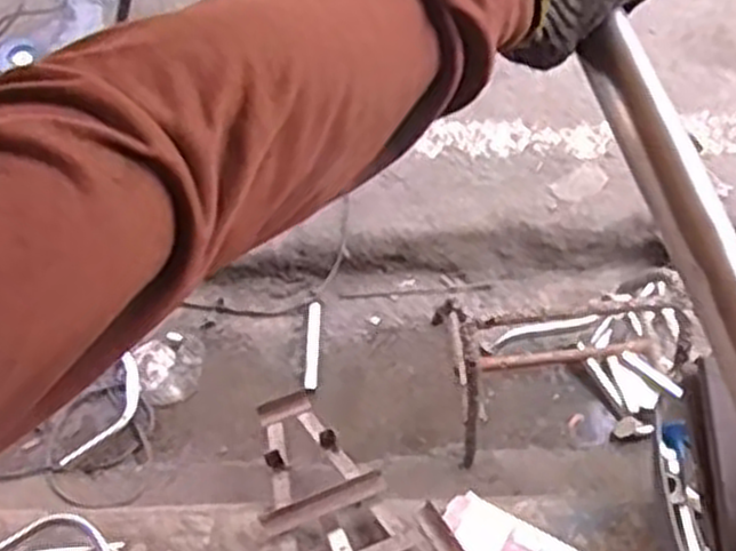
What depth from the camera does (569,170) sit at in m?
1.77

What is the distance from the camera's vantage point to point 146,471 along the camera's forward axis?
5.084 feet

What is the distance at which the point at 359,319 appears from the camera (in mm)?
1678

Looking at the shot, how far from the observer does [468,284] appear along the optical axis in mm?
1717

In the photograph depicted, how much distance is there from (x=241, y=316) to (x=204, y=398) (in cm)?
17.2

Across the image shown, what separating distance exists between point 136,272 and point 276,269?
4.631 feet

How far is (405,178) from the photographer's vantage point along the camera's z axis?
1747 mm

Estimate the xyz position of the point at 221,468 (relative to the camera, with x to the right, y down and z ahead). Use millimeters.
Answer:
(-253, 332, 1557)

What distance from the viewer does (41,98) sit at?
0.27 metres

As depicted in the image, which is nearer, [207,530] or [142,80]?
[142,80]

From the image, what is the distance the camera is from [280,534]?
133.8 centimetres

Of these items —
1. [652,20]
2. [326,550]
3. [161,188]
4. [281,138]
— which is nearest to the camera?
[161,188]

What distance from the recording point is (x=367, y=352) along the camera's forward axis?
5.442 ft

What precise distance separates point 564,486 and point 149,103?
54.19 inches

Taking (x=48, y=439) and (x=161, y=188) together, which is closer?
(x=161, y=188)

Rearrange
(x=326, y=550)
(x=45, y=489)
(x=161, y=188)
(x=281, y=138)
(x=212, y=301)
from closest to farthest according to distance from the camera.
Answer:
(x=161, y=188), (x=281, y=138), (x=326, y=550), (x=45, y=489), (x=212, y=301)

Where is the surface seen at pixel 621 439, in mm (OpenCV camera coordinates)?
(441, 286, 1569)

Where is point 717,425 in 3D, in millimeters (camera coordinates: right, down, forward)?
(191, 82, 493)

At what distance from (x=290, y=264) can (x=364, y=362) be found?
227 mm

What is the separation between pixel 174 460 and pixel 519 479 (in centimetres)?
59.5

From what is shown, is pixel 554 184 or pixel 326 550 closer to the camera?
pixel 326 550

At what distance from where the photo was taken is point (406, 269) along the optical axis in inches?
67.14

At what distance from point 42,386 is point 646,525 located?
4.039 feet
